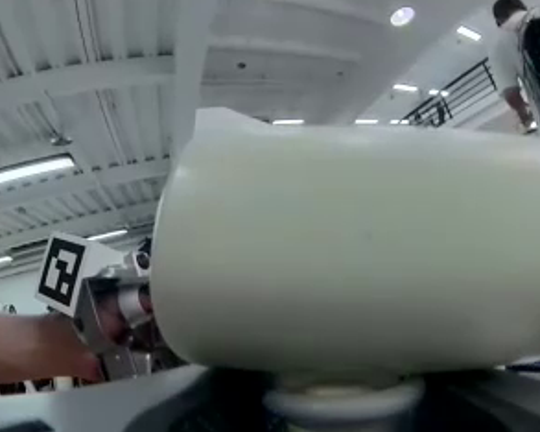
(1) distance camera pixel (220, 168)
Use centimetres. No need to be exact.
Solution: 7cm
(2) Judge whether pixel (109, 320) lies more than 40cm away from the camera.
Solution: no
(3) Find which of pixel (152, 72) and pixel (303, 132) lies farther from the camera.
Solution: pixel (152, 72)
